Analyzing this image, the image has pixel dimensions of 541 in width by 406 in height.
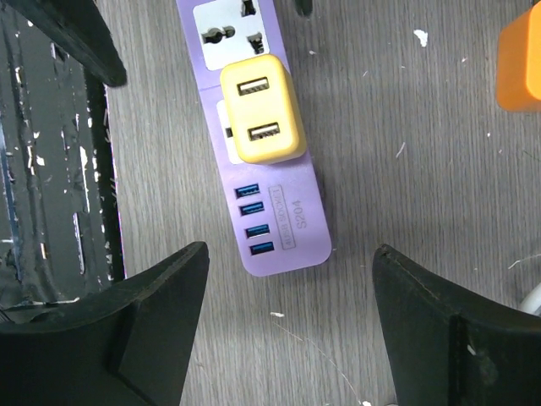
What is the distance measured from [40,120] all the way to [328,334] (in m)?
0.22

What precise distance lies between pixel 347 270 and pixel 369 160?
67 millimetres

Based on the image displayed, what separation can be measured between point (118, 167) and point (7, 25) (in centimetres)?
11.0

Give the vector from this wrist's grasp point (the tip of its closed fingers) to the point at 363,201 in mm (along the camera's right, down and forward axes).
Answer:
(48, -21, 65)

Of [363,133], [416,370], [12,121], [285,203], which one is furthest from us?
[12,121]

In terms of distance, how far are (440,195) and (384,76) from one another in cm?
7.7

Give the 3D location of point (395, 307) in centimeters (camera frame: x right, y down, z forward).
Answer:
(4.0, 3.4, 11.5)

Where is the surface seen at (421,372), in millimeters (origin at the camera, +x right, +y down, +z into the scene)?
(39, 44, 90)

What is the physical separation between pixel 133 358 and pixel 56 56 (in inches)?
8.60

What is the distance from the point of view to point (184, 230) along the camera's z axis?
0.23 m

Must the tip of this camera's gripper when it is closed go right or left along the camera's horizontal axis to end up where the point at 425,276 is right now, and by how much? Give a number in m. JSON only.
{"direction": "right", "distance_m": 0.038}

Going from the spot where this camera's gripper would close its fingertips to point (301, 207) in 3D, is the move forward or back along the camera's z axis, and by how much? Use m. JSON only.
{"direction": "forward", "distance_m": 0.040}

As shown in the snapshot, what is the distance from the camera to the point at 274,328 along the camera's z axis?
8.94 inches

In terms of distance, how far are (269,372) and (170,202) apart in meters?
0.12

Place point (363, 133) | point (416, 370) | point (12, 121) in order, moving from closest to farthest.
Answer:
point (416, 370) < point (363, 133) < point (12, 121)

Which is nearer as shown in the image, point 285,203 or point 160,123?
point 285,203

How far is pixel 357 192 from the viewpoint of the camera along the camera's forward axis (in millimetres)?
214

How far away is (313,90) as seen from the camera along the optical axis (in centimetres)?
21.3

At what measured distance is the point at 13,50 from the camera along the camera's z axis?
0.774ft

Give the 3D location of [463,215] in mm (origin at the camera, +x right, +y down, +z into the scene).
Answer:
(113, 7, 206)

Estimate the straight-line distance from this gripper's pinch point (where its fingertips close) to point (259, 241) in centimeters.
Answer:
4.6

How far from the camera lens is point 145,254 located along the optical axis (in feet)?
0.77

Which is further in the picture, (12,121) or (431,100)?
(12,121)

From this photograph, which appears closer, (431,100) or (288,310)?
(431,100)

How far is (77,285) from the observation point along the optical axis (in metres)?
0.24

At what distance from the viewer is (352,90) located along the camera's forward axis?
0.21 metres

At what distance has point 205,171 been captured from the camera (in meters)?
0.23
